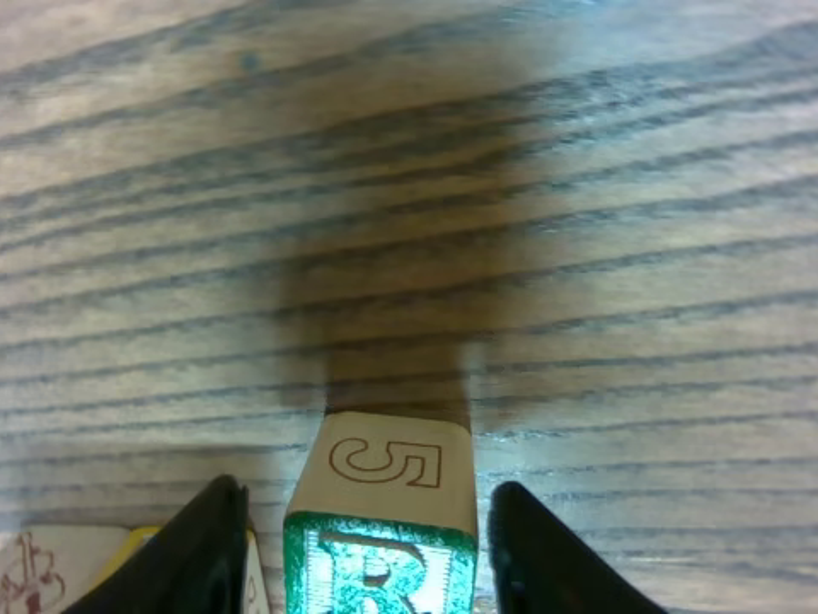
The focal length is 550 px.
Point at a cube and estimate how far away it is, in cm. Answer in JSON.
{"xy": [379, 531], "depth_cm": 8.5}
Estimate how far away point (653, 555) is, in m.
0.114
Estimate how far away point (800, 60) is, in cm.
8.4
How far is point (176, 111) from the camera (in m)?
0.097
